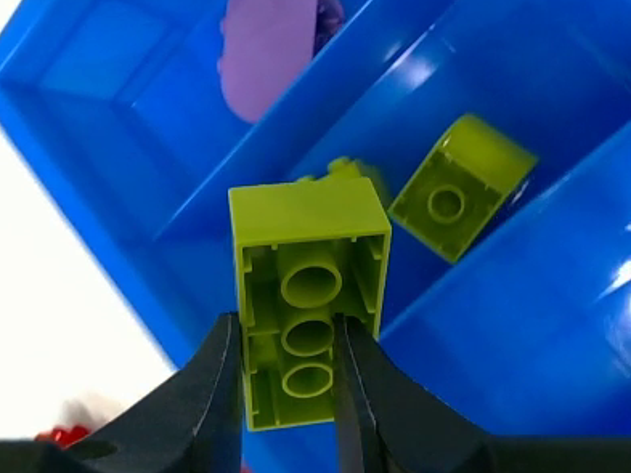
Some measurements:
The distance between the lens and pixel (204, 16) is 11.2 inches.
Going straight from pixel (74, 395) to pixel (379, 294) covers 10.1 inches.
The distance from the camera to pixel (182, 337) is 8.2 inches.
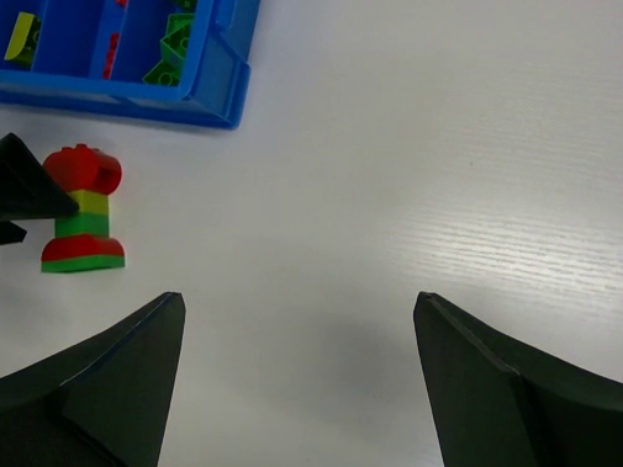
The distance between the lens and pixel (304, 60) is 15.2 inches.
Going straight from pixel (264, 380) to pixel (341, 439) covers 2.8 inches.
The distance from the camera to pixel (195, 406) is 15.2 inches.
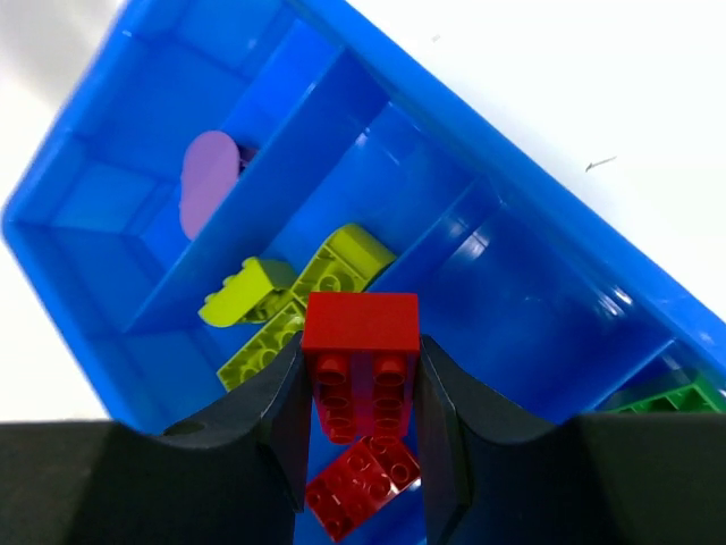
The distance between the lens and pixel (207, 267) is 9.2 inches.
Going straight from pixel (623, 80) to pixel (203, 94) covers 8.5 inches.
The distance from the camera to pixel (203, 94) is 10.0 inches.
